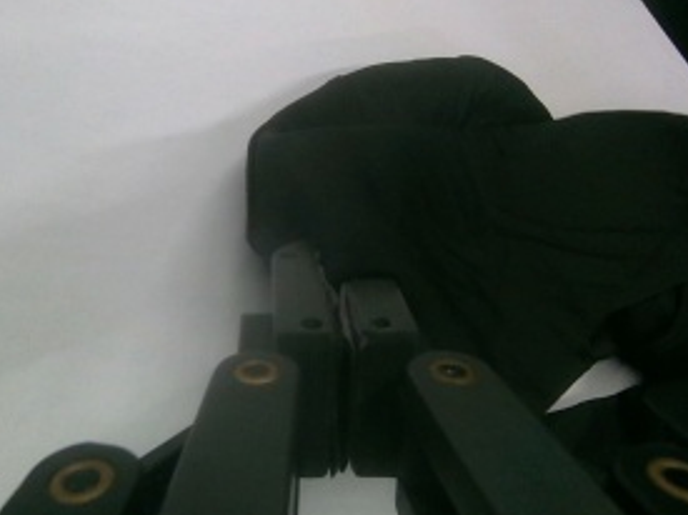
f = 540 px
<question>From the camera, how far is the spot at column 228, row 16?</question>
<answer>20.6cm</answer>
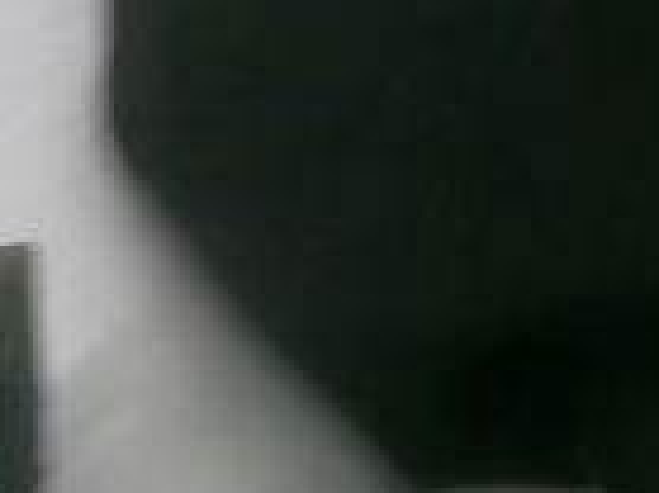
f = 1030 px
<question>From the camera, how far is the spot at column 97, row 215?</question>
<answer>13.7cm</answer>
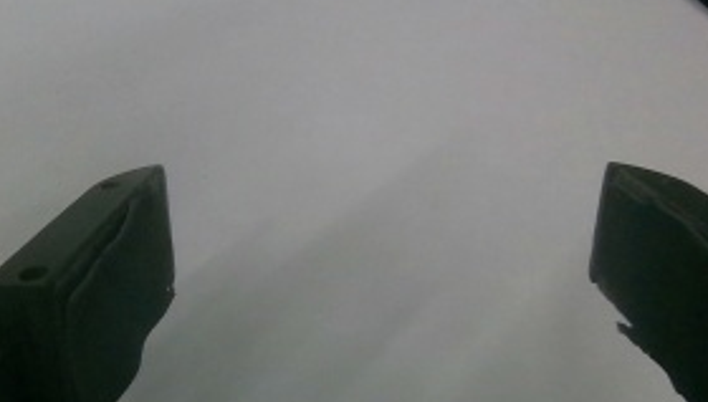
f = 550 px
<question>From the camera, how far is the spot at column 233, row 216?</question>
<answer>13.4cm</answer>
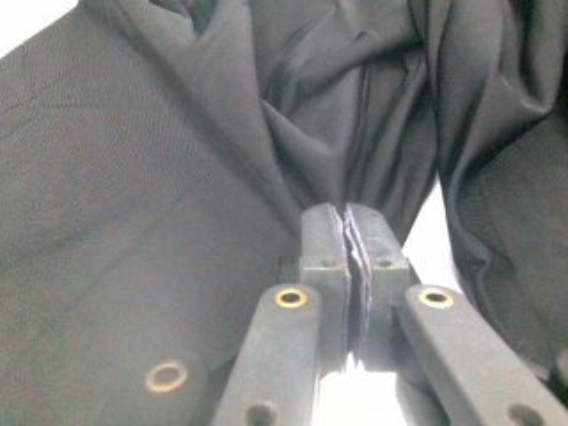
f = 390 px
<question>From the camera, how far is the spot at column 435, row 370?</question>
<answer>5.7cm</answer>
